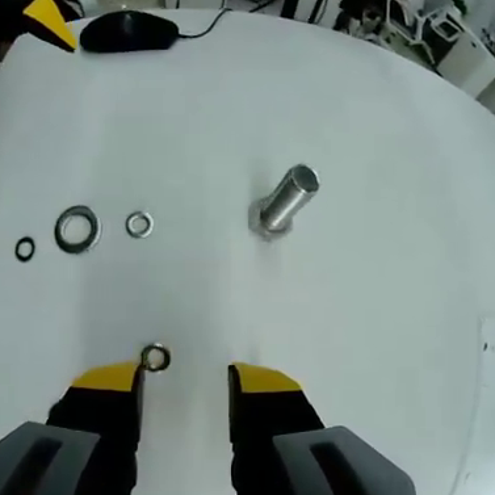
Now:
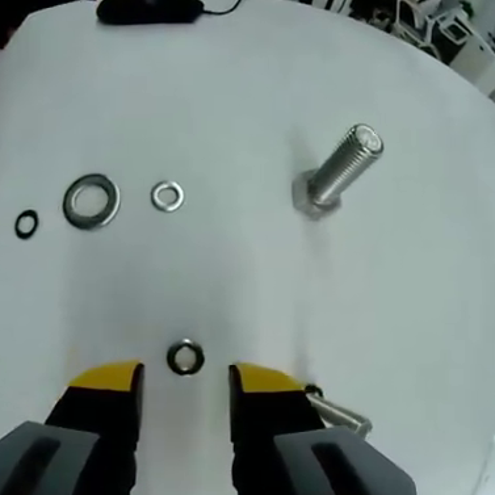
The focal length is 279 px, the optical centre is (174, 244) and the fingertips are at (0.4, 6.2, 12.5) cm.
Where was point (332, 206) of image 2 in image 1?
[283, 230]
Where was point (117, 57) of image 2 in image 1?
[97, 89]
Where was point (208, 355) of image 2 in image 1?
[173, 355]
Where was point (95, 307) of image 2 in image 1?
[85, 319]
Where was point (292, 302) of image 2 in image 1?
[247, 314]
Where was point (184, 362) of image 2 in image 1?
[153, 361]
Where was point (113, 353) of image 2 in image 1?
[103, 357]
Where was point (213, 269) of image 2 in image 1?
[179, 286]
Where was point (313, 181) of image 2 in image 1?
[264, 210]
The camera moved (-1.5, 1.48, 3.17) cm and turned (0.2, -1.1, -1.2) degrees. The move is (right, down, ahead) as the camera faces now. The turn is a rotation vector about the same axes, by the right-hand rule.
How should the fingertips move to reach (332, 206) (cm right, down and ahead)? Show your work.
Match in image 1: (283, 230)
Lens distortion: too large to triangulate
Depth by eye: about 14.5 cm
Right of the camera: about 9.4 cm
Down from the camera: about -2.2 cm
Offset = (right, down, depth) - fingertips = (9.4, -2.2, 14.5) - (0.4, 6.2, 12.5) = (9.0, -8.4, 2.0) cm
Between the fingers? no
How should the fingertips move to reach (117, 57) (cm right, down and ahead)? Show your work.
Match in image 1: (97, 89)
Lens distortion: too large to triangulate
Depth by eye: about 20.1 cm
Right of the camera: about -5.0 cm
Down from the camera: about -16.5 cm
Offset = (right, down, depth) - fingertips = (-5.0, -16.5, 20.1) - (0.4, 6.2, 12.5) = (-5.4, -22.7, 7.6) cm
Between the fingers? no
